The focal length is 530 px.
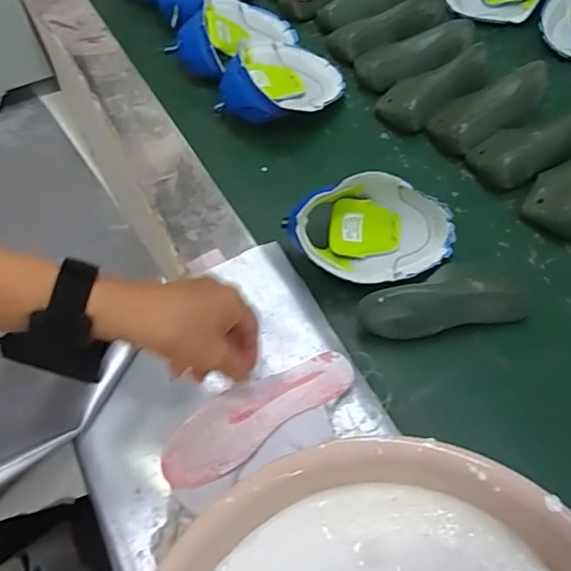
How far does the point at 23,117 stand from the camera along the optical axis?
75.4 cm

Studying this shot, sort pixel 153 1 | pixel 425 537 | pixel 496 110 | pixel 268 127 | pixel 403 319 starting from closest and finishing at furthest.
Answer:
pixel 425 537 → pixel 403 319 → pixel 496 110 → pixel 268 127 → pixel 153 1

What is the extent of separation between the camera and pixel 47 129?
2.429 feet

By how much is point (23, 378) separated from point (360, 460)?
34.1 centimetres

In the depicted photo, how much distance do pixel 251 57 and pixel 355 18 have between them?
22.7 cm

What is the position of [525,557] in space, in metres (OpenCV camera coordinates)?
(0.154, 0.172, 0.345)

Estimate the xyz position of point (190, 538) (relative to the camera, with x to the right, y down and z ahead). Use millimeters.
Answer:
(-55, 149, 335)

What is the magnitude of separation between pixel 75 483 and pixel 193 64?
1.947 feet

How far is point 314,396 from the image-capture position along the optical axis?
1.611 ft

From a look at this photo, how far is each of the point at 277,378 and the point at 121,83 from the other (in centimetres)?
55.2

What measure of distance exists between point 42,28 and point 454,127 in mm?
589

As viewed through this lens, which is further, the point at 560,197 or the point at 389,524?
the point at 560,197

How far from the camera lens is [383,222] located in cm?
59.9

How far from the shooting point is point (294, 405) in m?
0.49

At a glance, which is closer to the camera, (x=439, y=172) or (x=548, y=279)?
(x=548, y=279)

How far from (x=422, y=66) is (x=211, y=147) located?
33.7cm

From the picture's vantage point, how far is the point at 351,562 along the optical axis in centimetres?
35.3

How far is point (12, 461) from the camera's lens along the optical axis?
453 mm

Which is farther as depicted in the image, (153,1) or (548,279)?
(153,1)

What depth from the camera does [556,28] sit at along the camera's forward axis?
79.5cm

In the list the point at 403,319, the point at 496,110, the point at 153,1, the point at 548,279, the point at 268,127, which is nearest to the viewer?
the point at 403,319

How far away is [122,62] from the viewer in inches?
32.47

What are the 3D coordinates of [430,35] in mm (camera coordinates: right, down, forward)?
(221, -381, 750)
